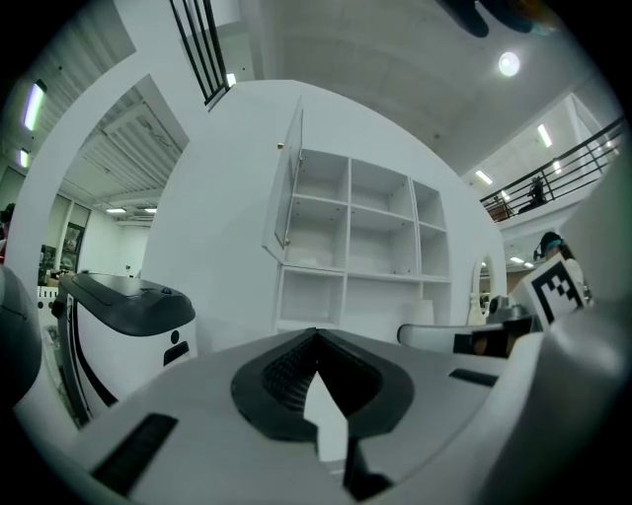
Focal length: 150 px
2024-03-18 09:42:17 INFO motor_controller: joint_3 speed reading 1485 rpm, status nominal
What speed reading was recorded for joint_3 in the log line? The recorded speed reading for joint_3 was 1485 rpm.
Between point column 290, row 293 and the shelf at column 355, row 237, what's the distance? 52.7 cm.
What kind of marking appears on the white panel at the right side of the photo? The panel bears a black-and-white pattern of square blocks, resembling a fiducial marker.
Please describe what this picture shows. A wide-angle view from a robotic gripper shows its dark jaws in the foreground, a white wall with a mostly empty shelving unit behind them, and a bright interior with railings above.
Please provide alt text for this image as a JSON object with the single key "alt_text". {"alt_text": "Fisheye view past a dark gripper towards a white wall with a cubby shelving unit in a bright indoor space."}
